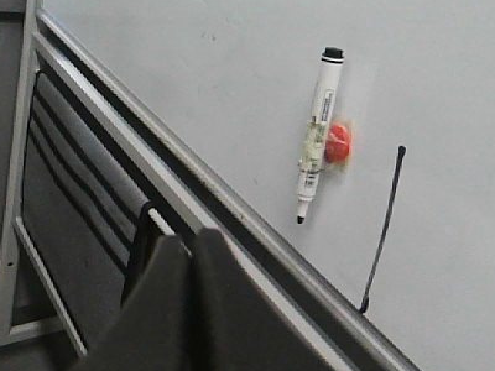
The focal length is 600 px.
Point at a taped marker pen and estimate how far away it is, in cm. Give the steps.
Pixel: (309, 163)
Endpoints: (299, 223), (334, 48)
Size in the image = √((334 − 299)² + (223 − 48)²) = 178 px
Real size ≈ 14.1 cm
Distance from the camera = focal length × real size / size in the image = 600 × 14.1 / 178 = 47.5 cm
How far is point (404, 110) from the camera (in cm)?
39.7
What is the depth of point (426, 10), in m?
0.380
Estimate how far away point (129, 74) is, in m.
0.727
